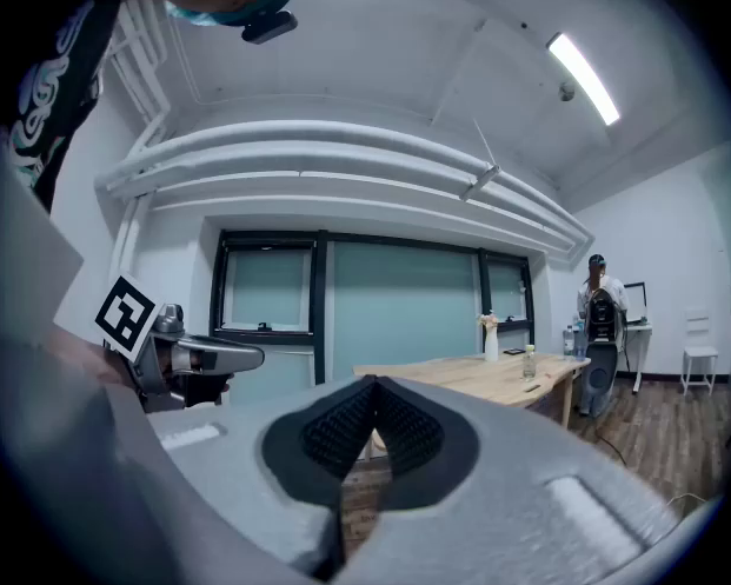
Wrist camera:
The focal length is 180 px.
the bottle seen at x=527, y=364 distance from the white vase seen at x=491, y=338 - 0.43 m
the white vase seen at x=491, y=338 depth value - 1.04 m
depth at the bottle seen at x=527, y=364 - 0.62 m
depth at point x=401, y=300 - 1.57 m
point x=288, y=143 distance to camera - 0.84 m
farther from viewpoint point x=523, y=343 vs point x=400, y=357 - Point x=523, y=343
